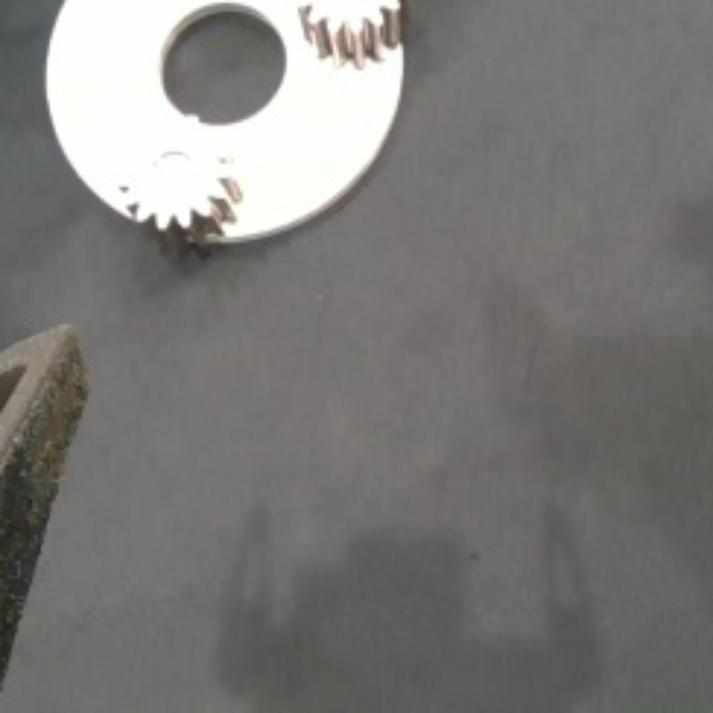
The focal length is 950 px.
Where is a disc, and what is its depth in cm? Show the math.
Pixel: (118, 121)
Opposite edges: (60, 21), (396, 110)
Apparent size = √((396 − 60)² + (110 − 21)²) = 348 px
Actual size ≈ 13.6 cm
Distance from the camera = focal length × actual size / apparent size = 950 × 13.6 / 348 = 37.1 cm
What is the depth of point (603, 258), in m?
0.350
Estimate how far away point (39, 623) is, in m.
0.346
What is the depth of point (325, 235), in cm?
35.8
